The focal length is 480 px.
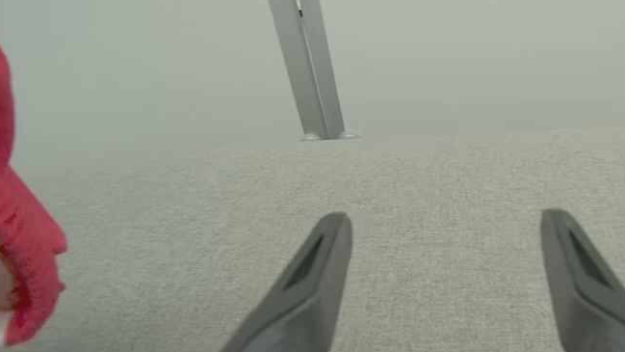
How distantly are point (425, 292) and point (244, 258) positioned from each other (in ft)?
0.402

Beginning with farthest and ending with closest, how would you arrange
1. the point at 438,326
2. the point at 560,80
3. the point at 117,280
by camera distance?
the point at 560,80 → the point at 117,280 → the point at 438,326

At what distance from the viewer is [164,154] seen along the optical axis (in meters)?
0.516

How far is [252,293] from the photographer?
0.290m

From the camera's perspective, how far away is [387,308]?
10.04 inches

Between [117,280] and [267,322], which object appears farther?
[117,280]

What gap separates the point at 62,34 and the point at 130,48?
117 mm

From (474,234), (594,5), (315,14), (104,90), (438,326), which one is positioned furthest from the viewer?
(104,90)

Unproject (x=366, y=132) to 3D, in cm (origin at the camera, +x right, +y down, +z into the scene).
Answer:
(9.0, -7.2, 80.2)

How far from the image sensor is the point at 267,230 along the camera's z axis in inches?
13.57

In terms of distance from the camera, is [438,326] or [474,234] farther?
[474,234]

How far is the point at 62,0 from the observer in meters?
0.845

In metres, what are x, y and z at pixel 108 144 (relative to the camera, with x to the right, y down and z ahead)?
(-0.361, -0.056, 0.967)

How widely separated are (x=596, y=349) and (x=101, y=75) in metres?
0.939

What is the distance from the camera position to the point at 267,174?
1.406ft

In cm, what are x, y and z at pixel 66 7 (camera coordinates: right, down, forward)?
(-37.8, -26.5, 85.0)

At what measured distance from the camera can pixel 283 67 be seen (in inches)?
30.97

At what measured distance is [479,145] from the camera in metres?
0.412

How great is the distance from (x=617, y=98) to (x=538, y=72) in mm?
129

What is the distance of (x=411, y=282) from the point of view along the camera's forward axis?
26.6cm

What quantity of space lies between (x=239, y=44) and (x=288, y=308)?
750 millimetres

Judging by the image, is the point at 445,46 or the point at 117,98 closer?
the point at 445,46

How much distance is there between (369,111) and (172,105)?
34.0cm
